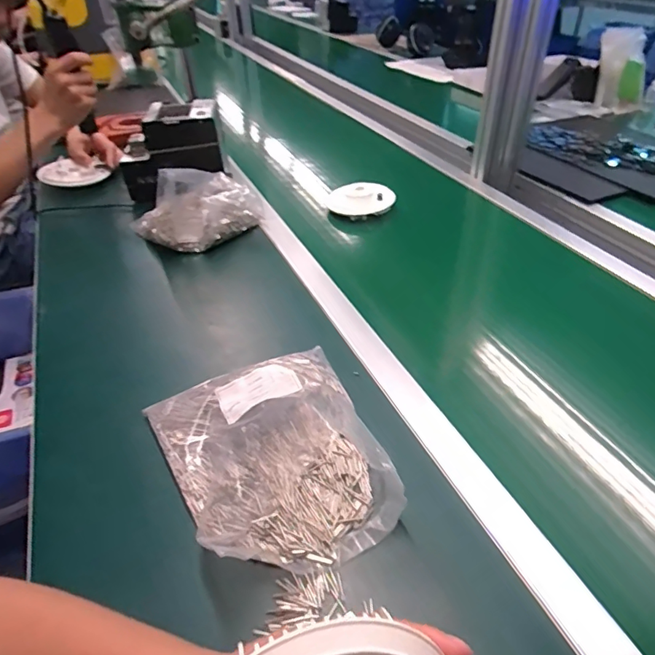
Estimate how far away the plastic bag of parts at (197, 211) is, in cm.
75.9
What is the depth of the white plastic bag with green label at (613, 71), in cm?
150.2
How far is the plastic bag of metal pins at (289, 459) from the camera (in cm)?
45.2
